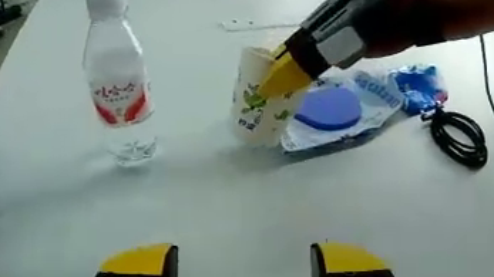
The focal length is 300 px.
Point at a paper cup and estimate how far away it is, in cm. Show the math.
Location: (259, 121)
Edge pixels: (234, 92), (299, 105)
Size in the image = sqrt((299 - 234)^2 + (105 - 92)^2) = 66 px
Actual size ≈ 6.0 cm
Distance = focal length * actual size / size in the image = 300 * 6.0 / 66 = 27.3 cm
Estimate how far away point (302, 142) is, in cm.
32.7
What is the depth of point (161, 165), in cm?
29.7
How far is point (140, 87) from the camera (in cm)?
23.6
